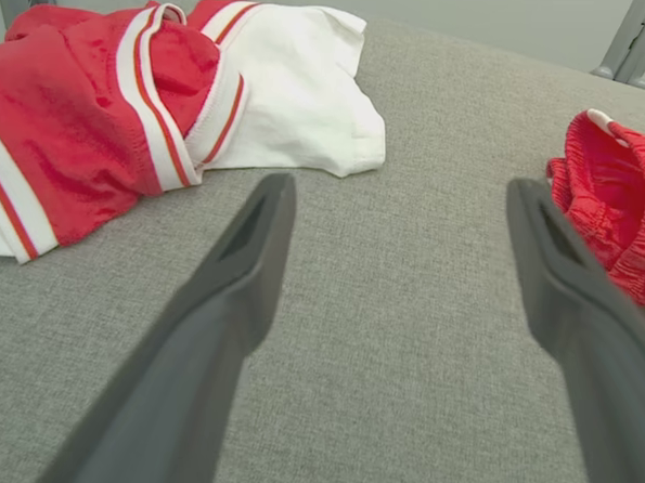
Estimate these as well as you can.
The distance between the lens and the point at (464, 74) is 0.42 meters.
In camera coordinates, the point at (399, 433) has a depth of 0.22 meters.
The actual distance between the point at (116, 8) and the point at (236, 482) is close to 0.39 meters.
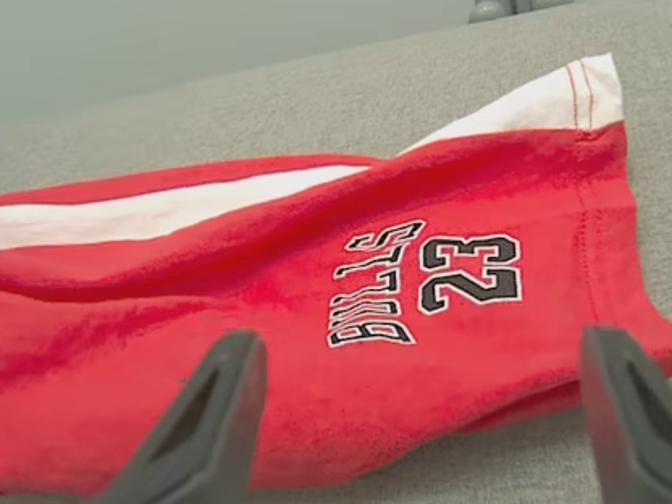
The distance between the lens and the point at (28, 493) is 0.26 meters.
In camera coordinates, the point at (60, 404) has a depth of 0.24 meters.
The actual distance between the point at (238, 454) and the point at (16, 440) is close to 0.17 meters.
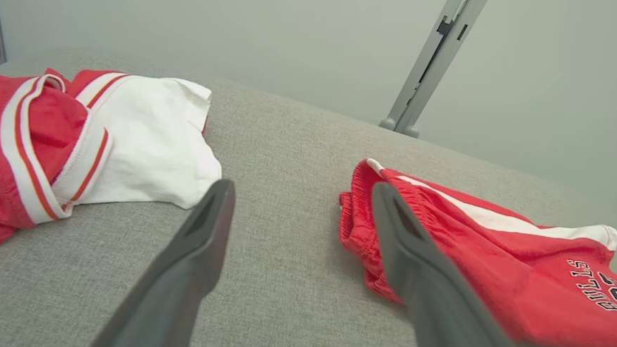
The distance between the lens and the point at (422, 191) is 0.27 meters.
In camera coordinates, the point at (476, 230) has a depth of 0.28 meters.
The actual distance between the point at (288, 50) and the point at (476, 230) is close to 0.64 meters.
